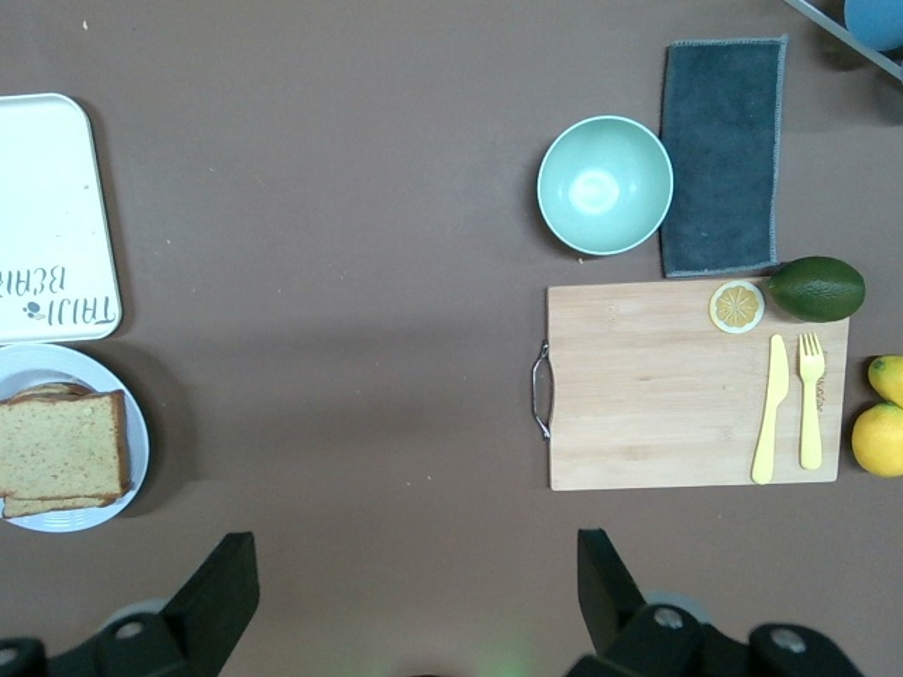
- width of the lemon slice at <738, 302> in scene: 0.058 metres
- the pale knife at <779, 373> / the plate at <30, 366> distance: 0.842 metres
